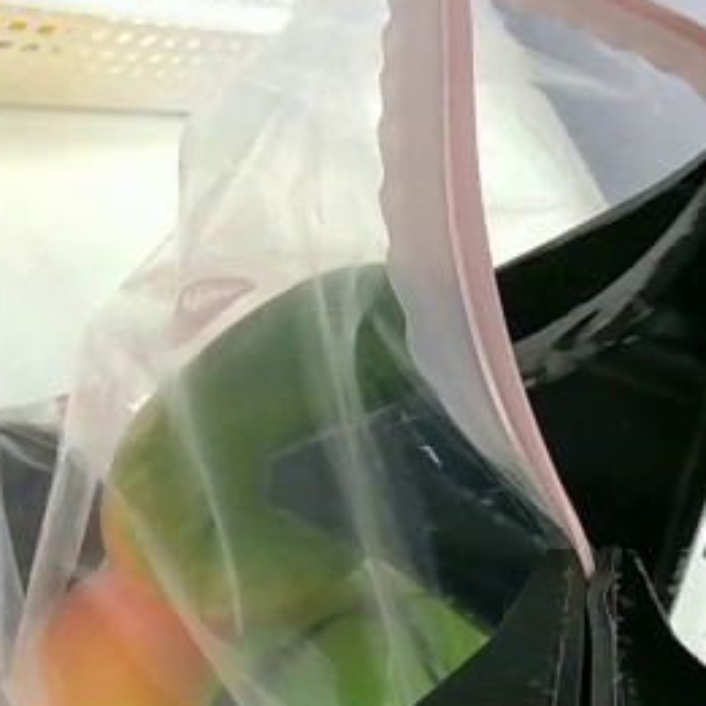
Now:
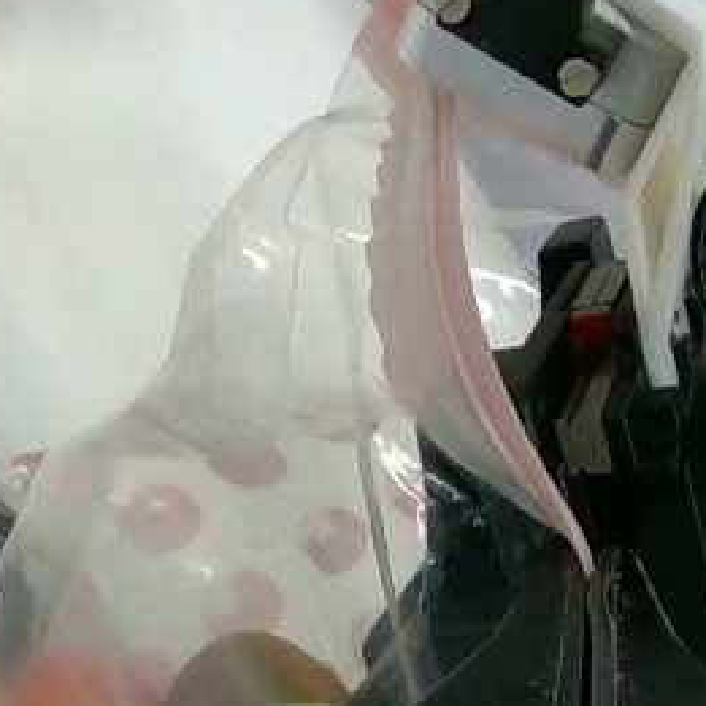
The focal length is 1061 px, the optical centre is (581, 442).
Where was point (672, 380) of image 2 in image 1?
moved
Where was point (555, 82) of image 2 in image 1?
moved
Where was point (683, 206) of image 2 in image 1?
moved
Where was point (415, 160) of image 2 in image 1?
moved
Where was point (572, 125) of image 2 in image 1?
moved
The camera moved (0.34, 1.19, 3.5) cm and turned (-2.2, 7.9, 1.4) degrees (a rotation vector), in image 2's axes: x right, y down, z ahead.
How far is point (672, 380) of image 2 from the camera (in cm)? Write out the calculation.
Same point in image 1: it moved, so can't triangulate
Depth ≈ 15.8 cm
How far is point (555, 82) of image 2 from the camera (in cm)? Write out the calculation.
Same point in image 1: it moved, so can't triangulate
Depth ≈ 14.6 cm
